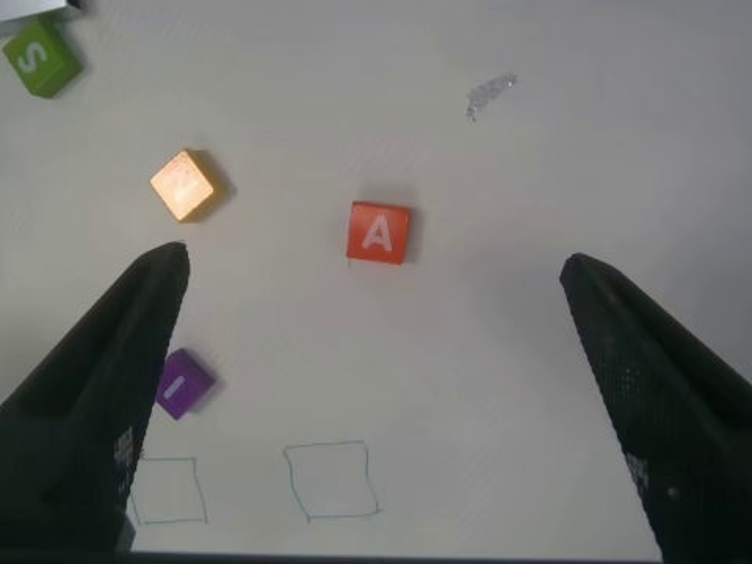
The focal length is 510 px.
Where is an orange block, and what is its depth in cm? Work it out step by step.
Position in the image: (378, 224)
Endpoints: (350, 228), (408, 237)
Apparent size = sqrt((408 - 350)^2 + (237 - 228)^2) = 59 px
Actual size: about 3.0 cm
Depth = focal length * actual size / apparent size = 510 * 3.0 / 59 = 25.9 cm
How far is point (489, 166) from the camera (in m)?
0.27
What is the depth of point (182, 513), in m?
0.33
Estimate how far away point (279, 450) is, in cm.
30.8
